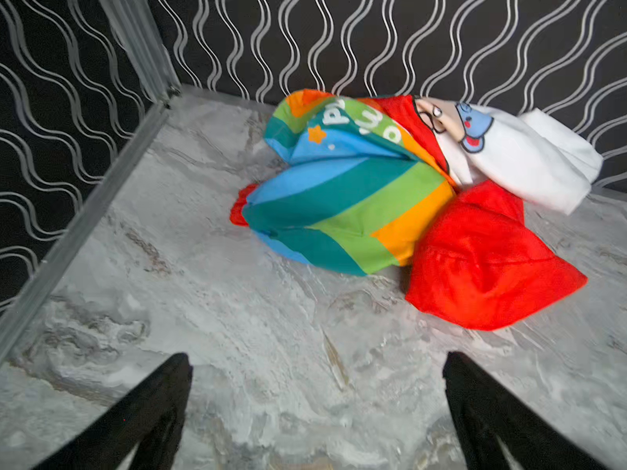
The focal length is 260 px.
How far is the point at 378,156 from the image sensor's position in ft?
0.962

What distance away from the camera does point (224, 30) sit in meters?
0.351

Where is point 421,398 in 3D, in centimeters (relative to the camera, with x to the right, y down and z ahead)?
(10.3, 14.6, 25.6)

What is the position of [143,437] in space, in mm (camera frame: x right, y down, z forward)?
(-42, 47, 68)

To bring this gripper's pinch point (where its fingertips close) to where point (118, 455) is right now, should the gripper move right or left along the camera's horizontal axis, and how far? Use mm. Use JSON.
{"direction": "left", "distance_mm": 44}

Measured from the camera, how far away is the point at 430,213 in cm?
28.4

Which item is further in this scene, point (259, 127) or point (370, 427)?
point (259, 127)

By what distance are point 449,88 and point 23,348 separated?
1.783ft

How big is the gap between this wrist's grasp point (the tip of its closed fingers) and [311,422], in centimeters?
18.2

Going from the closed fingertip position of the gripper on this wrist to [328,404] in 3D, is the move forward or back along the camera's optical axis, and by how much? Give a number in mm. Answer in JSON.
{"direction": "forward", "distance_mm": 152}

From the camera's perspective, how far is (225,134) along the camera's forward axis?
37.3 centimetres

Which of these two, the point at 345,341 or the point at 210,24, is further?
the point at 210,24

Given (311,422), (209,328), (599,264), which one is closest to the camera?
(311,422)

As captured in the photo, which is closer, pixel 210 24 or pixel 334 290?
pixel 334 290

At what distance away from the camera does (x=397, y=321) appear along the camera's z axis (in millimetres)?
285

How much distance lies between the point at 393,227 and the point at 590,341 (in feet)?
0.830

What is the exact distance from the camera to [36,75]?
0.884ft

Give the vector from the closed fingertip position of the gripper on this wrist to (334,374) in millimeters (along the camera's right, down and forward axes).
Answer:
(19, 79, 162)

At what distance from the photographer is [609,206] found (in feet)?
1.229

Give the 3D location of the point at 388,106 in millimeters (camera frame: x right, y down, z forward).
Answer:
(88, -140, 296)

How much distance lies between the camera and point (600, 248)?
344 millimetres

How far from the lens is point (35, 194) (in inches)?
11.69

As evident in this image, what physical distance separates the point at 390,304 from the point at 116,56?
467 millimetres

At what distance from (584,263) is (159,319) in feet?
1.670

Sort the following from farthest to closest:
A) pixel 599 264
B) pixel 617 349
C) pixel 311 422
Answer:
pixel 599 264, pixel 617 349, pixel 311 422

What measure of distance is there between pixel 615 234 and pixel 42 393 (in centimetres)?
67.4

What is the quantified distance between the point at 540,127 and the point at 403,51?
0.686 feet
